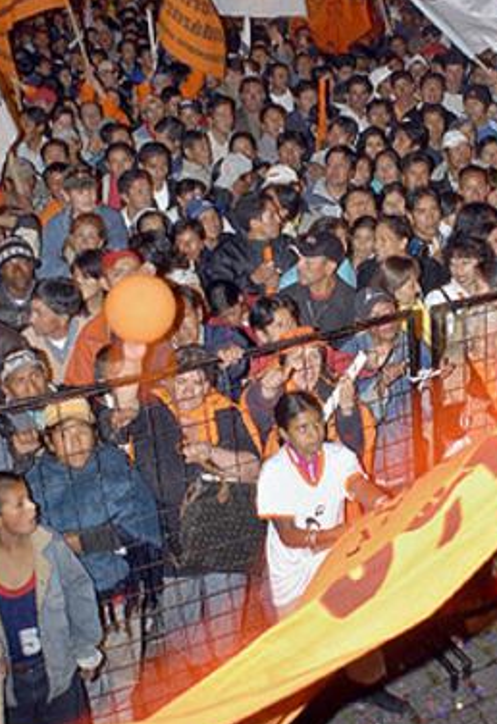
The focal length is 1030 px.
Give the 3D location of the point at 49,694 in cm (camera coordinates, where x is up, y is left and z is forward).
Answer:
(-153, 91, 490)

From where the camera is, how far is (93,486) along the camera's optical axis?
5.15 metres

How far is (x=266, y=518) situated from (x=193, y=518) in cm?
44

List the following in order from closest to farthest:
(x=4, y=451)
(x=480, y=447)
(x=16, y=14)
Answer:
(x=480, y=447), (x=4, y=451), (x=16, y=14)

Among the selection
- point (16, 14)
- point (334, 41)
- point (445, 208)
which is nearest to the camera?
point (445, 208)

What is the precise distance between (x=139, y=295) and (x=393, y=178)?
4.76 m

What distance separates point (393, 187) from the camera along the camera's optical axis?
8.53 metres

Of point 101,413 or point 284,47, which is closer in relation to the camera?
point 101,413

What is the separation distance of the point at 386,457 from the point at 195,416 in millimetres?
1151

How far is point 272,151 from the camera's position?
11.5m

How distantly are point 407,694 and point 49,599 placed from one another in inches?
78.4

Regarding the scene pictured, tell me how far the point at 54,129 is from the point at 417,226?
5.08 m

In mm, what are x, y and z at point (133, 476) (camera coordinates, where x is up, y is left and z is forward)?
(-571, 571, 5244)

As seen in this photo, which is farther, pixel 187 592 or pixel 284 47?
pixel 284 47

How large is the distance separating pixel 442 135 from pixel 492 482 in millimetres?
8472

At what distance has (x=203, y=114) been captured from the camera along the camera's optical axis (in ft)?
38.4

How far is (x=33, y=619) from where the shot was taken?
186 inches

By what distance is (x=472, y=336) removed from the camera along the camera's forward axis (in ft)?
18.5

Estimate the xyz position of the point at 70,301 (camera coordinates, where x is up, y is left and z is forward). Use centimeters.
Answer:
(37, 108, 632)

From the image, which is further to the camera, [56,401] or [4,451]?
[4,451]

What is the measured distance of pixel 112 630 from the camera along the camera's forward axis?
18.8ft

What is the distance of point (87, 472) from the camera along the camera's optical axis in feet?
16.8

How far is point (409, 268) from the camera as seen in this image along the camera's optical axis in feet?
21.6
